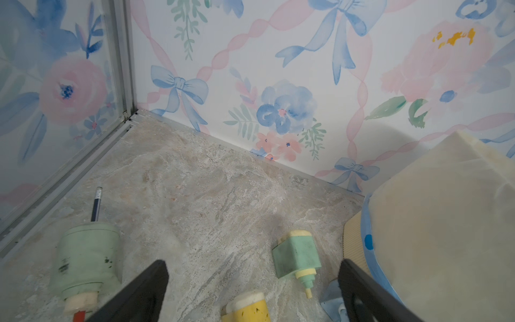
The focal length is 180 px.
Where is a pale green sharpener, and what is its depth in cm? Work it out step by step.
Position in the image: (294, 253)
Edges: (287, 233), (307, 297)
Apparent span = sqrt((307 - 287)^2 + (297 - 233)^2) = 67 px
Physical span ≈ 11.6 cm
Distance from the camera = focal length * physical span / apparent span = 180 * 11.6 / 67 = 31.2 cm
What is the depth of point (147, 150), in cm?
40.8
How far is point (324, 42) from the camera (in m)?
0.371
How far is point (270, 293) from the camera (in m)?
0.321
